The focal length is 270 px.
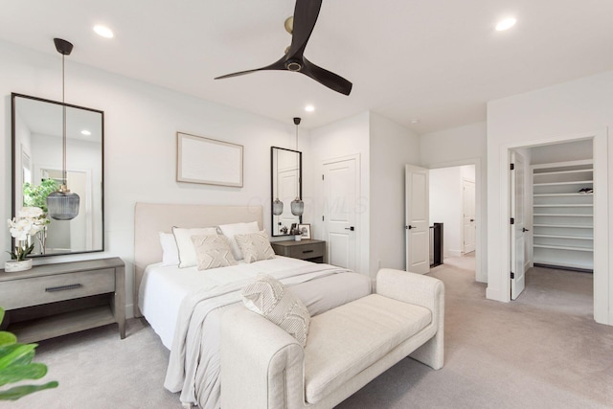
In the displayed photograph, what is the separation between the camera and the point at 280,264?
9.54 ft

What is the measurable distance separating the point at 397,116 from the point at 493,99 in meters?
1.22

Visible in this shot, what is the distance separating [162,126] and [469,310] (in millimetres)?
4170

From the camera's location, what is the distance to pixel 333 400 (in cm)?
135

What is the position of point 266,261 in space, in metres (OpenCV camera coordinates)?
(-0.45, 0.64, 3.09)

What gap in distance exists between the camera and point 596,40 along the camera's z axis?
2.32 metres

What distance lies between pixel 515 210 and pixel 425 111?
178cm

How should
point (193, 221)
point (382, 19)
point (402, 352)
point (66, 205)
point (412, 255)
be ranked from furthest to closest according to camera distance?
point (412, 255)
point (193, 221)
point (66, 205)
point (382, 19)
point (402, 352)

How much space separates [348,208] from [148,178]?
2.69 meters

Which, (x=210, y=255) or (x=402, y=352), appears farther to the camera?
(x=210, y=255)

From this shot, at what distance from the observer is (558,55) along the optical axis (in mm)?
2529

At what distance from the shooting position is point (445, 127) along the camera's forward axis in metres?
4.70

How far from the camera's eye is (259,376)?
114 cm

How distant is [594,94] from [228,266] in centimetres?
425

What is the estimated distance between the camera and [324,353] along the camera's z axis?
1.41m

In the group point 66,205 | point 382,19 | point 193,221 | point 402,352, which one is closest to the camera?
point 402,352

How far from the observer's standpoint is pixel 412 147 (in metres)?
4.91

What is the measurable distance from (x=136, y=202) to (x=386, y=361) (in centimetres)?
285

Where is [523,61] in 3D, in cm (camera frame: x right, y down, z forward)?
(210, -138, 264)

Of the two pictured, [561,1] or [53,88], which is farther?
[53,88]

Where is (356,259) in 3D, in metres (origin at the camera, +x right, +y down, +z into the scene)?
(0.75, 0.81, 4.07)

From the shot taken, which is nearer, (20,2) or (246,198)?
(20,2)

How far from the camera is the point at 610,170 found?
9.16 feet
